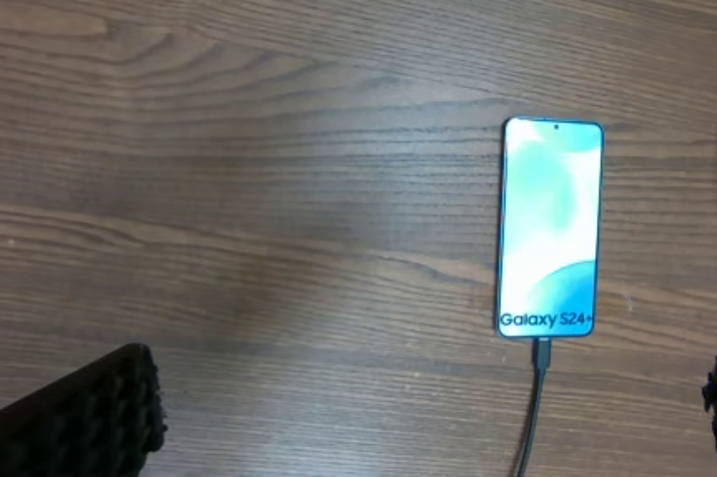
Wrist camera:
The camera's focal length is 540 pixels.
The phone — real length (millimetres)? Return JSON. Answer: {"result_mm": 155}
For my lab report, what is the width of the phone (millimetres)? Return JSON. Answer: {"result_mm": 73}
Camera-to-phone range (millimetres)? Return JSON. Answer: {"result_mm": 386}
